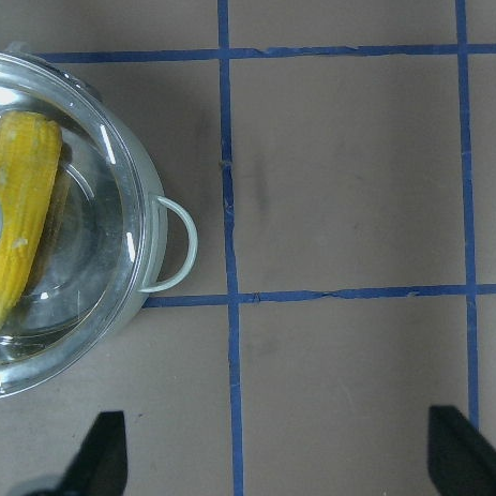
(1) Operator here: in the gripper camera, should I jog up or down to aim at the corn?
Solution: up
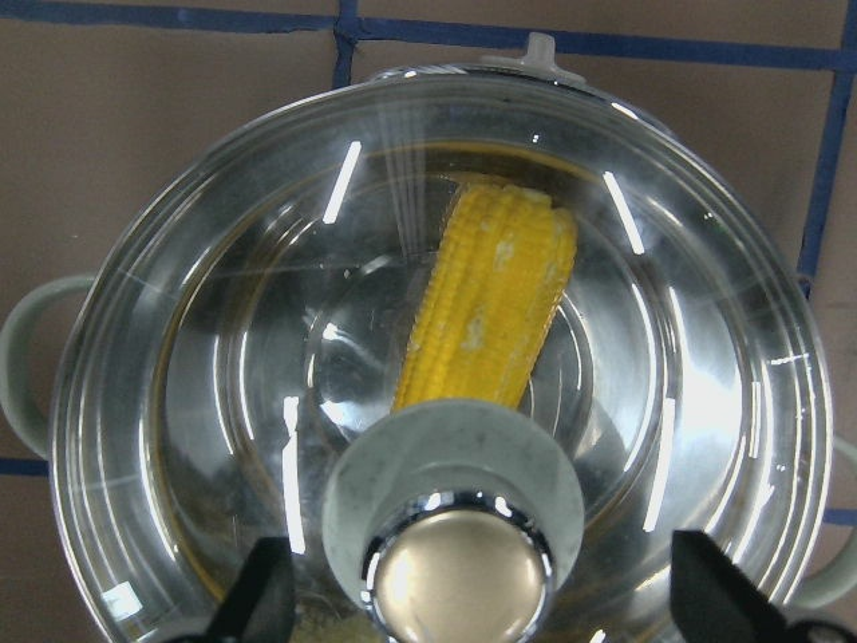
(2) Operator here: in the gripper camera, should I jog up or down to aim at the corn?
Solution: up
